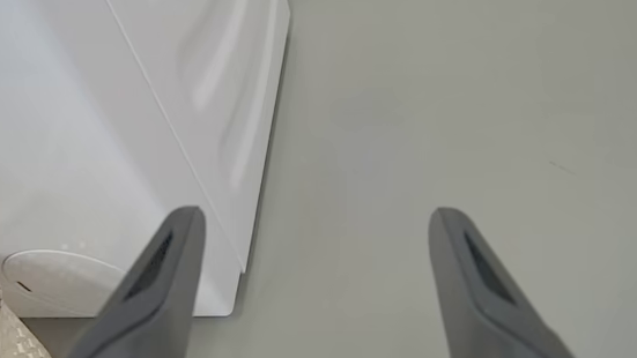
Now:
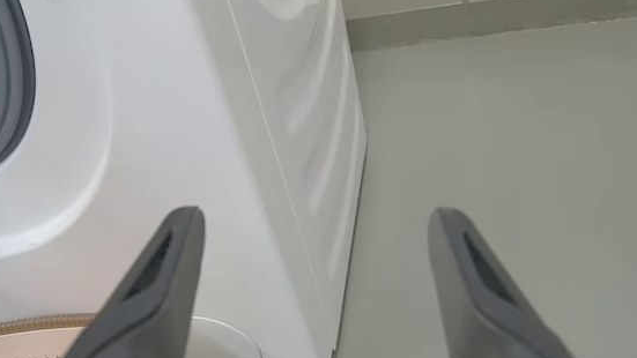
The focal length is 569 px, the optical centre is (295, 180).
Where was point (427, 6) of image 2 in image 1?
out of view
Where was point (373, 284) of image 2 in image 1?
[294, 190]
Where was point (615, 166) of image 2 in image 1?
[577, 40]
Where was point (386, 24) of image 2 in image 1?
out of view
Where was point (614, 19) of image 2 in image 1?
out of view
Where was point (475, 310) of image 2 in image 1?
on the gripper
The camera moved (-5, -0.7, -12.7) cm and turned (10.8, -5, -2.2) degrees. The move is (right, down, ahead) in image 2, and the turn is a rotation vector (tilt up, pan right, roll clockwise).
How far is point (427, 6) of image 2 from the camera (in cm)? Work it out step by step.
In image 1: out of view, so can't triangulate
Estimated depth ~ 114.6 cm
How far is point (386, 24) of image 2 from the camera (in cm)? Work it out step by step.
In image 1: out of view, so can't triangulate
Estimated depth ~ 117.5 cm
